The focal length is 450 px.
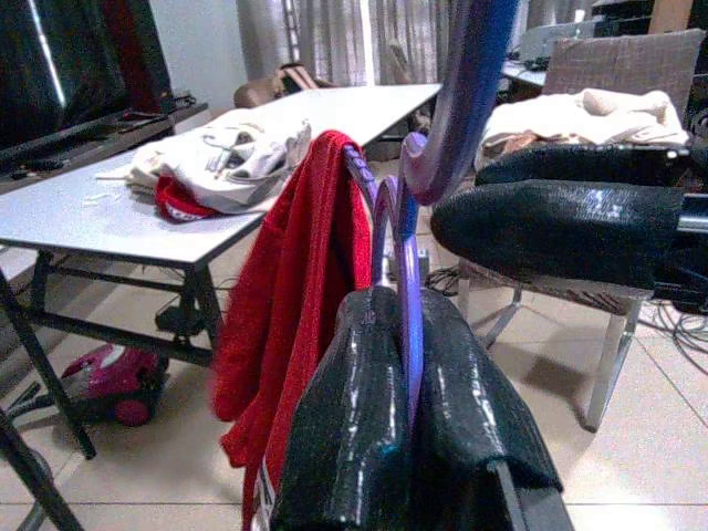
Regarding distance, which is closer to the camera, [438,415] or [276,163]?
[438,415]

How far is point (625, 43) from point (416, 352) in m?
1.382

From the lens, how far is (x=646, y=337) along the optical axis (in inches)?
52.33

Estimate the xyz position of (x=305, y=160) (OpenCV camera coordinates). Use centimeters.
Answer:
(-2.4, -4.9, 21.4)

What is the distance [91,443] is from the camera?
118.8cm

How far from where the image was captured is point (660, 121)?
91.6 centimetres

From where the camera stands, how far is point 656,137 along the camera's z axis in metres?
0.879

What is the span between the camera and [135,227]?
2.431ft

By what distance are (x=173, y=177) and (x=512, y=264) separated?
725 millimetres

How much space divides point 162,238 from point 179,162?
0.134 meters

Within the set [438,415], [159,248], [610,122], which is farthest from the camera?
[610,122]

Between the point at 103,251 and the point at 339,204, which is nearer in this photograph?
the point at 339,204

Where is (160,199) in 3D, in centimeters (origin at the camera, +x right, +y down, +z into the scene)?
(-32.6, -10.6, 74.9)

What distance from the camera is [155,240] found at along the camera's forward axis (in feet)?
2.258

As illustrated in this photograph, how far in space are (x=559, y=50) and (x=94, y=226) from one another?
1.231 meters

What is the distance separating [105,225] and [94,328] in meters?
0.246

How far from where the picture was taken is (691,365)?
48.15 inches

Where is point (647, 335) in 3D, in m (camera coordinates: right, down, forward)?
(0.866, 0.217, 1.338)

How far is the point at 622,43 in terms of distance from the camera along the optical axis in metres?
1.138

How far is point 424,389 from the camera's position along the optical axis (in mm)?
63

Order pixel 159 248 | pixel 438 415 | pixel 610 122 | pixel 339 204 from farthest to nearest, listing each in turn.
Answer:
pixel 610 122 → pixel 159 248 → pixel 339 204 → pixel 438 415

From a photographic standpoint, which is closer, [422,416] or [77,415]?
[422,416]

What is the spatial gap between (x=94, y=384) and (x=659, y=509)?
133.6cm
